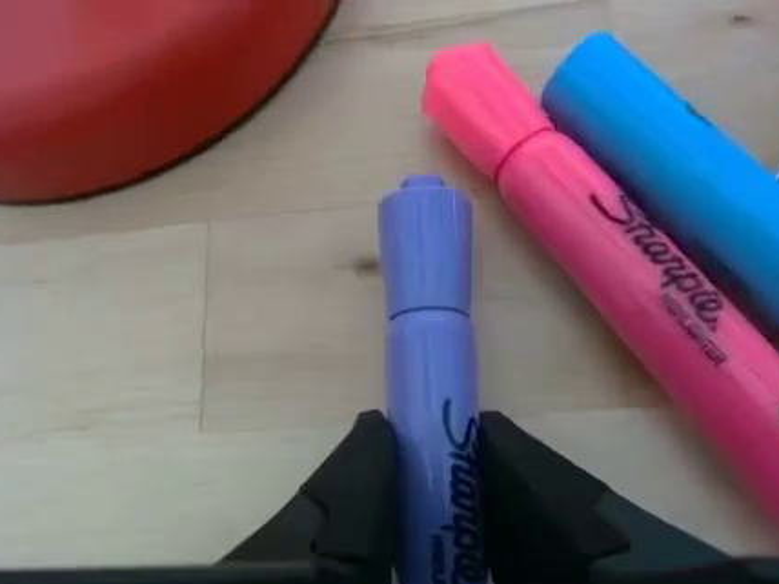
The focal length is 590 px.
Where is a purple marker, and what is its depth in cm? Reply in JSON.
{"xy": [426, 310], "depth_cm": 9.8}
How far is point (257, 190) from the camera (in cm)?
13.1
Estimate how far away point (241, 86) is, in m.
0.131
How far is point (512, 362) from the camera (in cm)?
11.4
